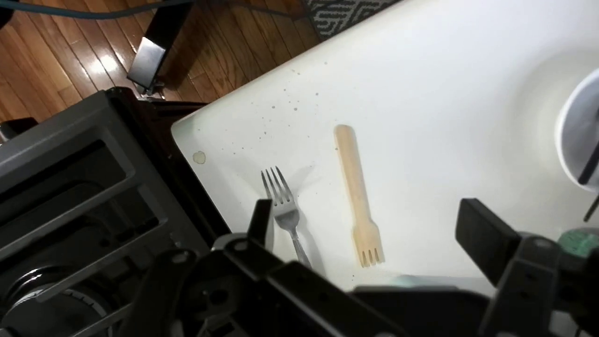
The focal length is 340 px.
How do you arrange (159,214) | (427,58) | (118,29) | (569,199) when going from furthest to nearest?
(118,29)
(569,199)
(427,58)
(159,214)

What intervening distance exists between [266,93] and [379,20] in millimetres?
130

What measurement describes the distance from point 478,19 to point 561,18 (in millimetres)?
86

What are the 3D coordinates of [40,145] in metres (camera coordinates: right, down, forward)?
(-0.219, -0.022, 0.287)

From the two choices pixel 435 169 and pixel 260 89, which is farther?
pixel 435 169

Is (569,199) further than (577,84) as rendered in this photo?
Yes

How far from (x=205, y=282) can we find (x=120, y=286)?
0.323m

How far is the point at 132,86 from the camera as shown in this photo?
1.174 meters

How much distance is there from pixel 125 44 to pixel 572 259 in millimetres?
1306

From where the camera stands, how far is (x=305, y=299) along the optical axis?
83mm

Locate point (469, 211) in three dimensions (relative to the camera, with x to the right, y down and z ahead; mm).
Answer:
(73, 18, 150)

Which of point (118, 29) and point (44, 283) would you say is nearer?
point (44, 283)

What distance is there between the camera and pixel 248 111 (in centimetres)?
33.4

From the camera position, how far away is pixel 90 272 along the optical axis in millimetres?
310

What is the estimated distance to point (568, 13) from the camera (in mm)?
342

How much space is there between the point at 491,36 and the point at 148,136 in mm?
345

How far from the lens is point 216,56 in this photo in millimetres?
1189

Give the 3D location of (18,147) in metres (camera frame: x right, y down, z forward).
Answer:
(-0.237, -0.020, 0.287)

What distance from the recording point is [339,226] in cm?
36.8

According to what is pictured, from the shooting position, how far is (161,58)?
1058 millimetres

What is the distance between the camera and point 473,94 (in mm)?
352

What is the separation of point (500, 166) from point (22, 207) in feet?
1.584

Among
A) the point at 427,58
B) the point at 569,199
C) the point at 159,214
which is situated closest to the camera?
the point at 159,214
